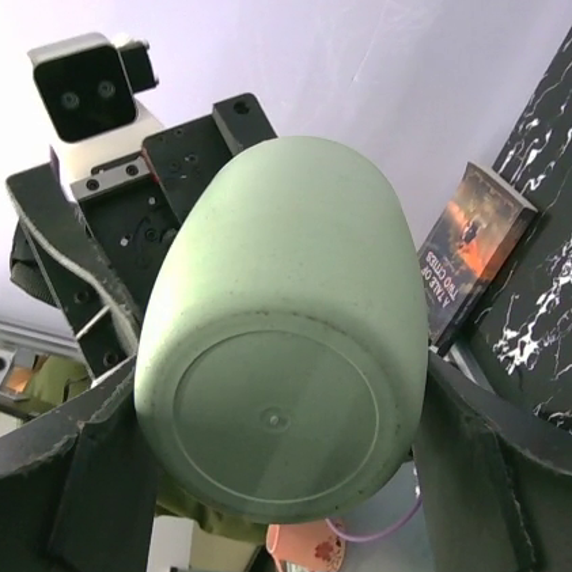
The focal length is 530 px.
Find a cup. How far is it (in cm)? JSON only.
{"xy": [309, 545], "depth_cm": 78.2}
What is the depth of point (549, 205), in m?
0.583
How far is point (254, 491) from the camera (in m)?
0.110
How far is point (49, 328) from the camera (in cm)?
84.6
